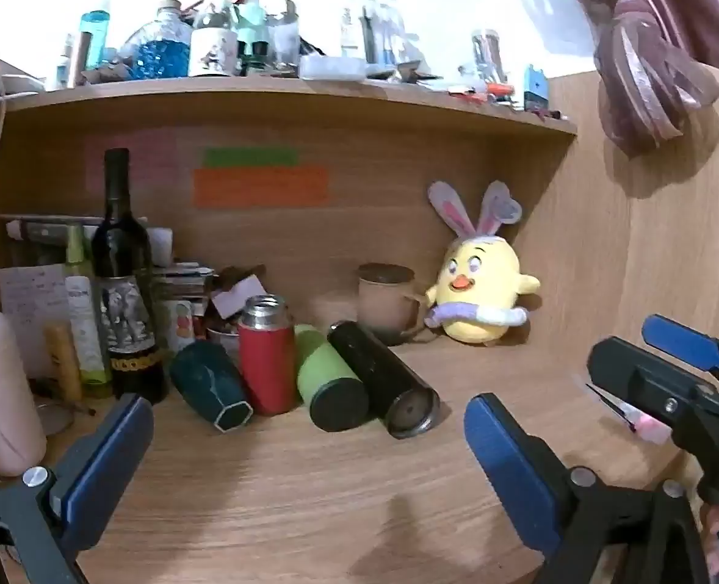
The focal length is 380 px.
Which is closer to the camera if you compare the spot at (281, 136) and the spot at (122, 334)? Reply in plain English.
Answer: The spot at (122, 334).
Quick one: depth of the spot at (277, 525)? Roughly is fine. Reply in plain English.
Answer: Its depth is about 25 cm.
Range to the spot at (381, 126)? Roughly is fine. Reply in plain English.
Answer: I'd say 54 cm.
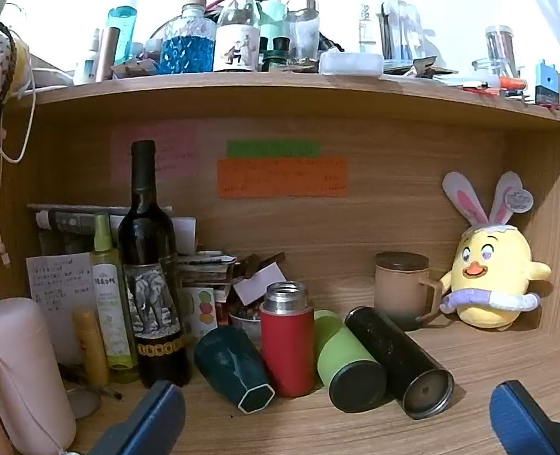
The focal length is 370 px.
Quick one: depth of the spot at (415, 329)? Roughly is fine. Reply in plain English.
Answer: Its depth is about 56 cm.
Range to the spot at (207, 251)? Roughly is fine. Reply in plain English.
Answer: I'd say 54 cm.
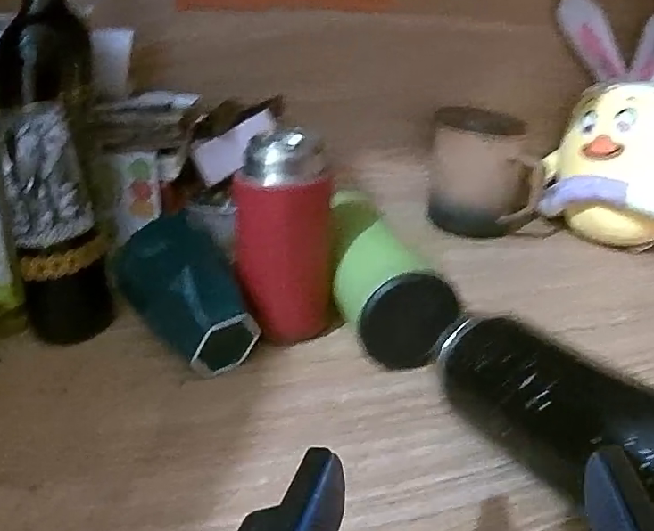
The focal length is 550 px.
Quick one: depth of the spot at (40, 254)? Roughly is fine. Reply in plain English.
Answer: Its depth is about 32 cm.
Range to the spot at (468, 198)? Roughly is fine. Reply in plain English.
Answer: I'd say 50 cm.
